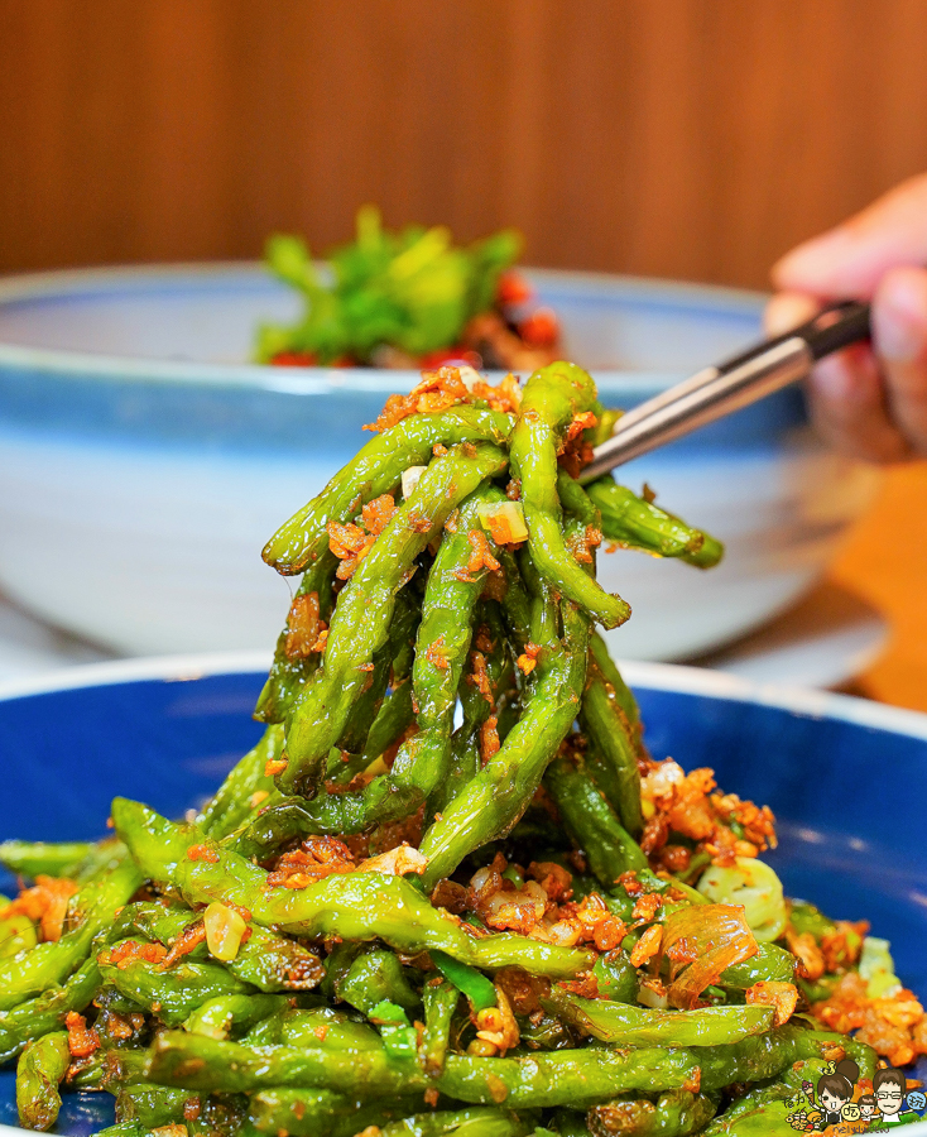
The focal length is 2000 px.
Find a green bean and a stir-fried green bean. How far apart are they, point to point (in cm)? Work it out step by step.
Green bean: pixel (408, 1076), depth ~ 27.2 cm
Stir-fried green bean: pixel (42, 1080), depth ~ 29.2 cm
Difference in the image plane ~ 5.4 cm
Depth difference = 29.2 - 27.2 = 2.0 cm
Straight-line distance = sqrt(difference in the image plane**2 + depth difference**2) = sqrt(5.4**2 + 2.0**2) = 5.8 cm
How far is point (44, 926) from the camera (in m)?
0.324
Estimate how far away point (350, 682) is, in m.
0.289
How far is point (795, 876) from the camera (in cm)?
35.0
